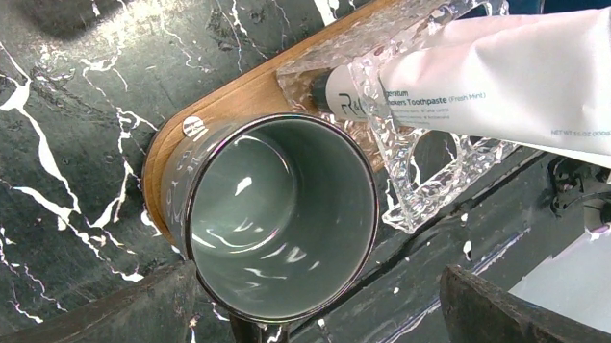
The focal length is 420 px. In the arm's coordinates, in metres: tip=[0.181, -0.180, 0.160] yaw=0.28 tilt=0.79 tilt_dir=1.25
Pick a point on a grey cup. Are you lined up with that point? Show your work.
Grey cup: pixel (268, 202)
Where the gripper would land if lowered vertically: (222, 212)
Error right in the picture ≈ 0.029 m
Error up in the picture ≈ 0.003 m
Picture right, in the arm's axes = (cos(yaw), sin(yaw)) = (cos(0.28), sin(0.28)) = (0.961, 0.276)
Picture up, in the arm's axes = (-sin(yaw), cos(yaw)) = (-0.276, 0.961)
Move = error right × picture right + error up × picture up = 0.029 × (0.961, 0.276) + 0.003 × (-0.276, 0.961) = (0.027, 0.011) m
New position = tip + move = (0.181, -0.180) + (0.027, 0.011) = (0.208, -0.169) m
Length of the move = √(0.027² + 0.011²) = 0.029 m
Lined up (within 0.02 m)? 0.029 ≥ 0.02, so no
